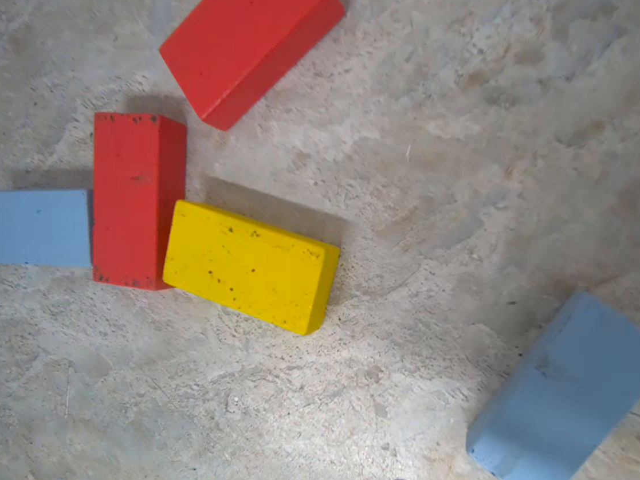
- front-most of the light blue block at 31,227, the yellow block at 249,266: The yellow block
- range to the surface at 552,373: 10.3 cm
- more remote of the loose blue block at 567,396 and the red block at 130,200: The red block
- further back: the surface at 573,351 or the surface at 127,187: The surface at 127,187
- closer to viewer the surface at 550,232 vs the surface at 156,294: The surface at 550,232
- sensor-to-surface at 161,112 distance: 17.6 cm
